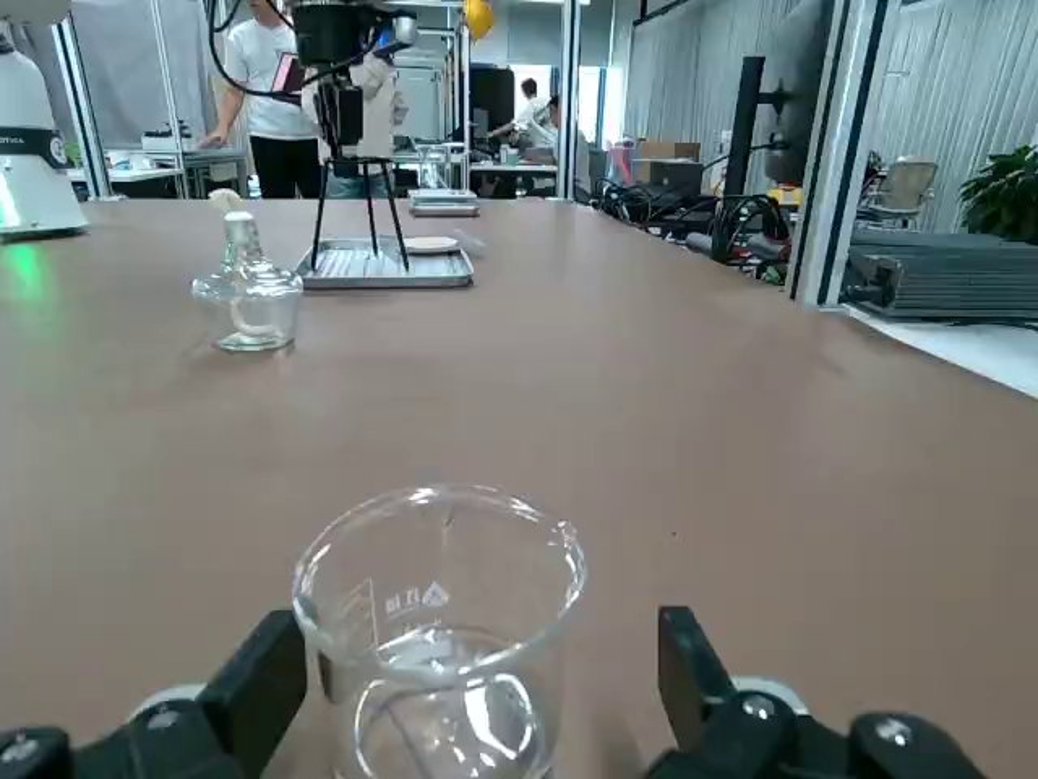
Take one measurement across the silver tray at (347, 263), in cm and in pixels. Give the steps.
Actual span: about 20.0 cm
Edges: (299, 264), (469, 260)
Span in pixels = sqrt((469 - 299)^2 + (264 - 260)^2) = 170 px
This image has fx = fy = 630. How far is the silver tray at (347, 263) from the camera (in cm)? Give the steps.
Distance = focal length * actual span / span in pixels = 630 * 20.0 / 170 = 74.1 cm
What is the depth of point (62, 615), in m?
0.210
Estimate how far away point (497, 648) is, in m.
0.177
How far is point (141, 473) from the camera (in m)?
0.300
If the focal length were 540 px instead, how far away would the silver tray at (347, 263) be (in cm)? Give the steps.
Distance = focal length * actual span / span in pixels = 540 * 20.0 / 170 = 63.5 cm
